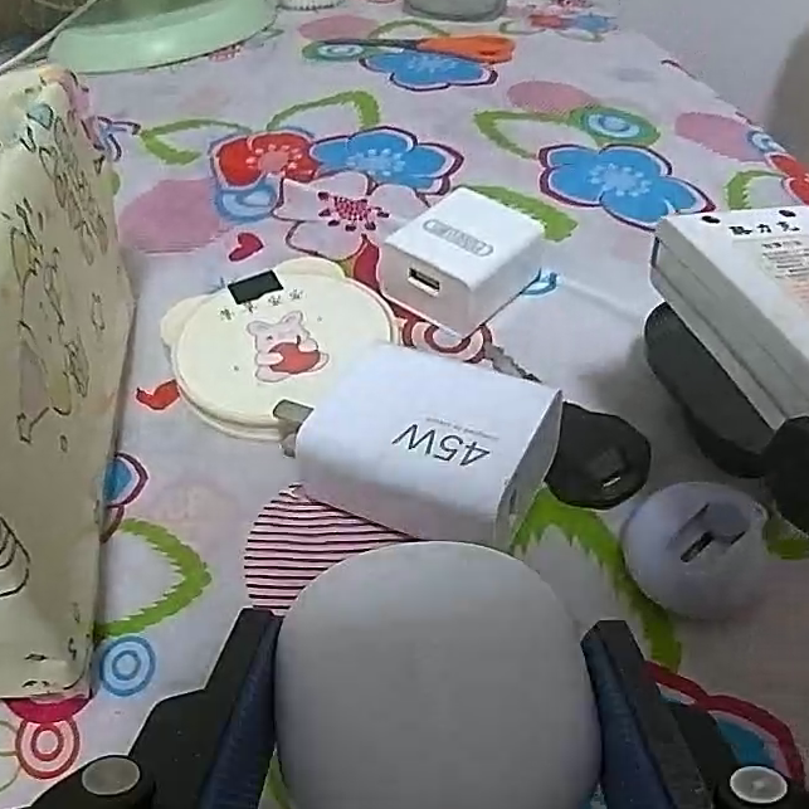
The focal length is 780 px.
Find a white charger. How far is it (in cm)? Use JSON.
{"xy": [429, 447], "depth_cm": 18.7}
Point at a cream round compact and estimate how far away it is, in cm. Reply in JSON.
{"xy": [268, 340], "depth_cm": 24.4}
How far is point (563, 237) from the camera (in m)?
0.30
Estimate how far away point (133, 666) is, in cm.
17.4
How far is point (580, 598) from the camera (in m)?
0.19
